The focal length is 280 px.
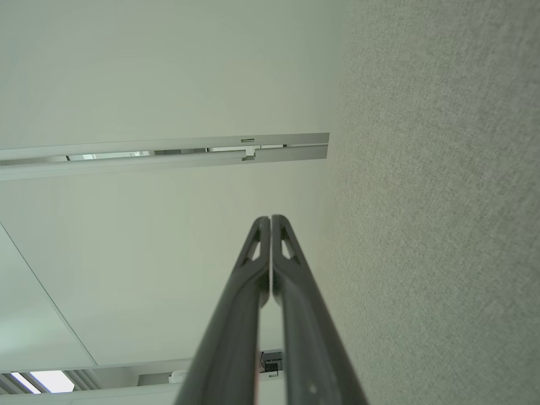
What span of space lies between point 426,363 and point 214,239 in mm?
767

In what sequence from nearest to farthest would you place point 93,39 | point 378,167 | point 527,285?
point 527,285 → point 378,167 → point 93,39

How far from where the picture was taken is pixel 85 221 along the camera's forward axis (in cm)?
83.1

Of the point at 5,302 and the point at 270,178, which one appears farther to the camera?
the point at 5,302

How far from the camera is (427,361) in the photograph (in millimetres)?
203

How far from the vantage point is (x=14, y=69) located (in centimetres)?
59.2

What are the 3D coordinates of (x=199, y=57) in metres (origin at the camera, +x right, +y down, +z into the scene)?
(-0.159, -0.327, 0.619)

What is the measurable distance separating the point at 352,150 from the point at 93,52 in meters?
0.622

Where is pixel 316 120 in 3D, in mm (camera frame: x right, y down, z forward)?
(122, -213, 723)

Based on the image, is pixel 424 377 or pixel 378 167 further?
pixel 378 167

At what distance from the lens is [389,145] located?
0.233 metres

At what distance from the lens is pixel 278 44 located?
619 mm

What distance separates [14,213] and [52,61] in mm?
490

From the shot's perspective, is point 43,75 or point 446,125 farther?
point 43,75

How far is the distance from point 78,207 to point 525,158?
3.168 ft

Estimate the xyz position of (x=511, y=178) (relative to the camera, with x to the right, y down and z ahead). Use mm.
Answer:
(115, -11, 133)

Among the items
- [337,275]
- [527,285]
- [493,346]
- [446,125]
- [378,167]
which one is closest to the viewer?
[527,285]

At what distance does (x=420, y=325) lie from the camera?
8.19 inches

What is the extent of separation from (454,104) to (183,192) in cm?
74.0

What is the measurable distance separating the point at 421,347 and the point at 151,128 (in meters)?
0.705

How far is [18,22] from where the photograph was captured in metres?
0.544

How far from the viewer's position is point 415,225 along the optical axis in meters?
0.206

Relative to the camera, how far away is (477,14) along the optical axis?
0.142 m
